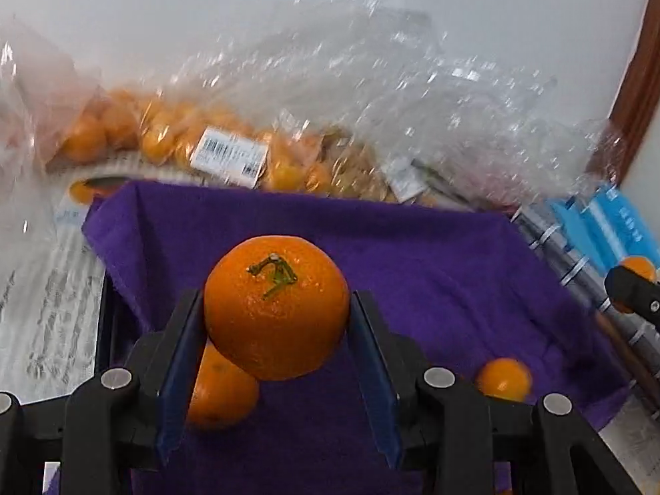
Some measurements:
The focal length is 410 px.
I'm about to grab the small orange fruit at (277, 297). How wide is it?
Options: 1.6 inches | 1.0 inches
1.6 inches

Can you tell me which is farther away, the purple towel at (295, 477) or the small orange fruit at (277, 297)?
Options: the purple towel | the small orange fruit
the purple towel

